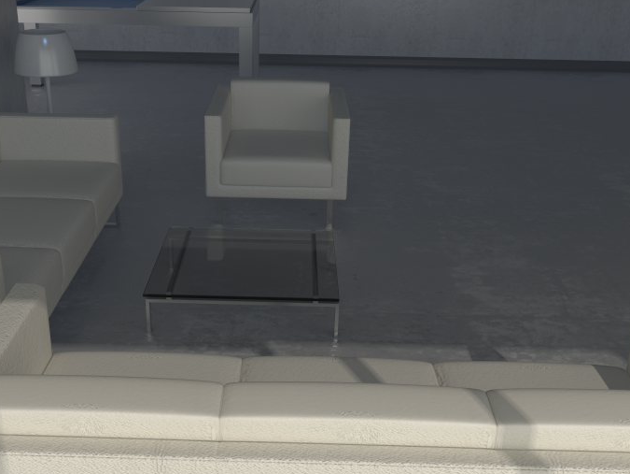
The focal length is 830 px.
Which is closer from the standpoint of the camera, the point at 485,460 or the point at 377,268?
the point at 485,460

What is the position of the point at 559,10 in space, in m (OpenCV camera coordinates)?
(2.50, -2.31, 8.67)

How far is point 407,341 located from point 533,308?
0.67 meters

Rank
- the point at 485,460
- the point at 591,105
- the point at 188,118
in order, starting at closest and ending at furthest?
the point at 485,460 < the point at 188,118 < the point at 591,105

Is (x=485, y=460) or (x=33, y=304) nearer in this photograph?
(x=485, y=460)

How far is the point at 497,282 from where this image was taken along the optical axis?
3882 mm

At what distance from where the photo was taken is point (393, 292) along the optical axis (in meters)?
3.75

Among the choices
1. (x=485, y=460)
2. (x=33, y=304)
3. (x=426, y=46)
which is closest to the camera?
(x=485, y=460)

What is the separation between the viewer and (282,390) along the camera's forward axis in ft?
5.77

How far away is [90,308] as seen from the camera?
350 cm

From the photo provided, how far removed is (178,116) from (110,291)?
127 inches

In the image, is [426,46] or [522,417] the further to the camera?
[426,46]

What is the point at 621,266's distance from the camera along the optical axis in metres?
4.10

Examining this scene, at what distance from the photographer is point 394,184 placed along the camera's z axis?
17.0 feet

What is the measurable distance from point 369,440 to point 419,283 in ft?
7.16

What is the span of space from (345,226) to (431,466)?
288 centimetres

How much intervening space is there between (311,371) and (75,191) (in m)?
1.86

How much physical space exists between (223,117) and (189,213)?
596 millimetres

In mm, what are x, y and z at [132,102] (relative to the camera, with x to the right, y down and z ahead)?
(-1566, -1149, 7054)

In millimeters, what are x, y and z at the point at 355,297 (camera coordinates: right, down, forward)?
(177, 270, 3681)

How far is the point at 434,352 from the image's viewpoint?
3.25 m

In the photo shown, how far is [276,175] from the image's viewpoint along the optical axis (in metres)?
4.33

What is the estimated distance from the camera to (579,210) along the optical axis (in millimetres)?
4840
